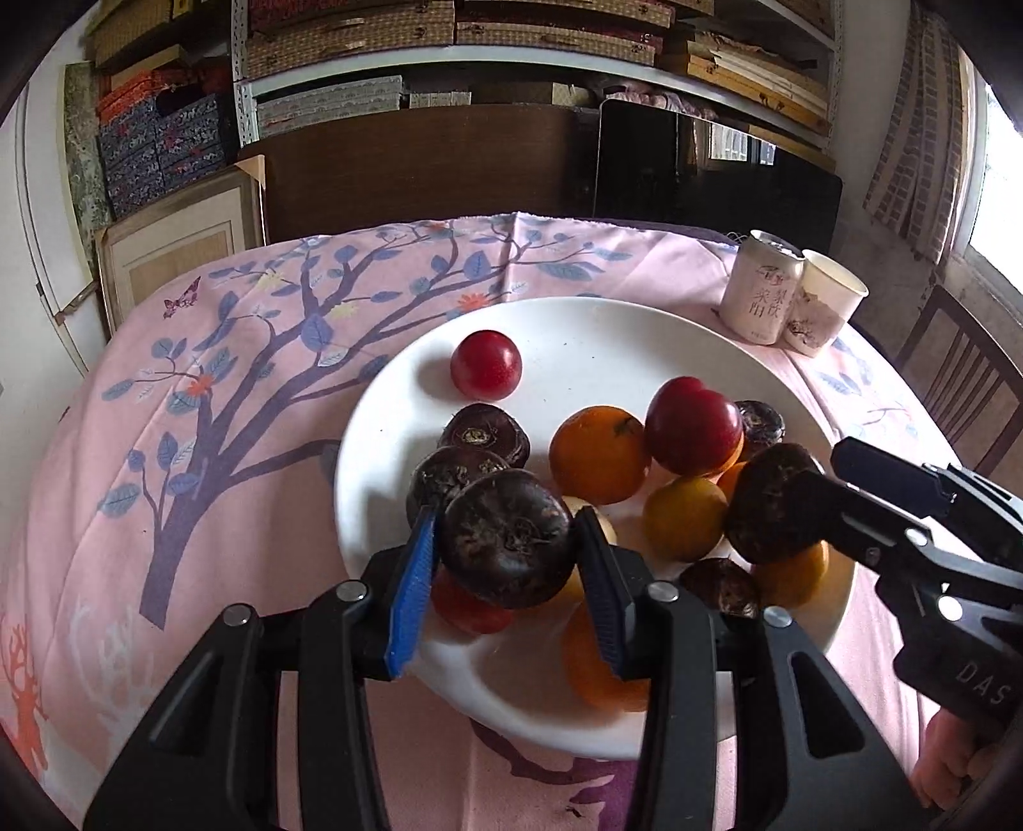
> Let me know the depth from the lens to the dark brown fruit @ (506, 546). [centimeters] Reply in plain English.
From where the picture was taken, the dark brown fruit @ (506, 546) is about 10 cm away.
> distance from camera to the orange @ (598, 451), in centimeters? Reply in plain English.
The orange @ (598, 451) is at a depth of 15 cm.
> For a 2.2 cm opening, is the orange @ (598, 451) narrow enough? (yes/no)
No.
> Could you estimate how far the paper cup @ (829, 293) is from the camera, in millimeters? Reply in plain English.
The camera sees the paper cup @ (829, 293) at a depth of 232 mm.
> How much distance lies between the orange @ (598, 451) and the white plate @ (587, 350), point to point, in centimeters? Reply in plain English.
Measured in 3D, the distance from the orange @ (598, 451) to the white plate @ (587, 350) is 11 cm.
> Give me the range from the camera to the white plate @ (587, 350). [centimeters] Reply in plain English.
Relative to the camera, the white plate @ (587, 350) sits at a depth of 25 cm.
